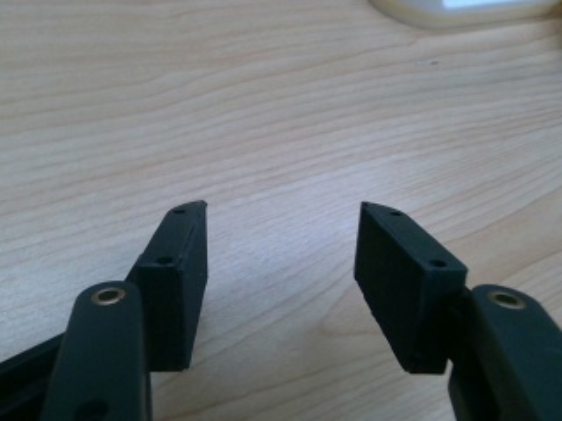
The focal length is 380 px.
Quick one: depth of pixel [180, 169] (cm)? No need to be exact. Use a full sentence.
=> The camera is separated from pixel [180, 169] by 14 centimeters.
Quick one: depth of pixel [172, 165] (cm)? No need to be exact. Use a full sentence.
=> The camera is separated from pixel [172, 165] by 14 centimeters.
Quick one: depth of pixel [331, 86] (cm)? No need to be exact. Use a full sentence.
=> The camera is separated from pixel [331, 86] by 19 centimeters.
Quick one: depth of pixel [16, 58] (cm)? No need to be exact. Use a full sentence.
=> The camera is separated from pixel [16, 58] by 16 centimeters.
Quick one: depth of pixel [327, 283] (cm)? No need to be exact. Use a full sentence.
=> The camera is separated from pixel [327, 283] by 13 centimeters.
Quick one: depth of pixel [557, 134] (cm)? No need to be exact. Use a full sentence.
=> The camera is separated from pixel [557, 134] by 21 centimeters.
